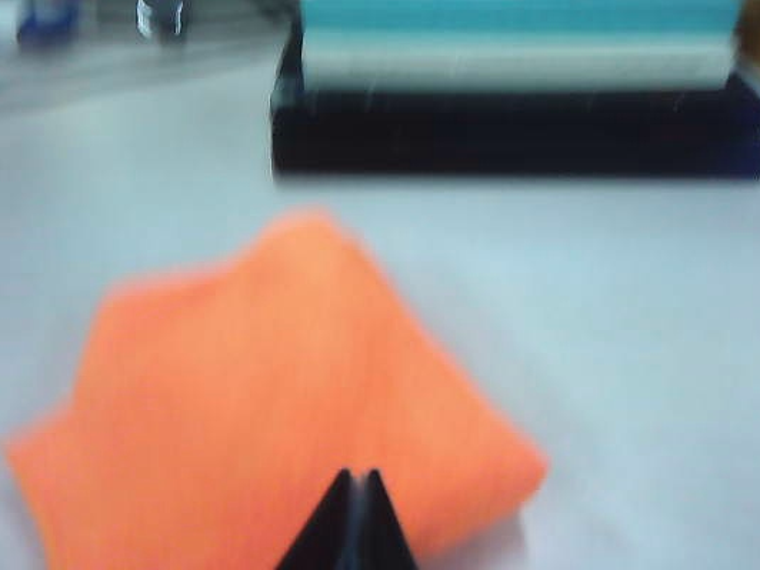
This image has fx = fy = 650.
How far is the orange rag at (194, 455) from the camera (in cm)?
19.9
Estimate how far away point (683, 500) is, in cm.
22.6
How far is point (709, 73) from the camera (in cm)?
38.4
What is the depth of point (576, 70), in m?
0.383
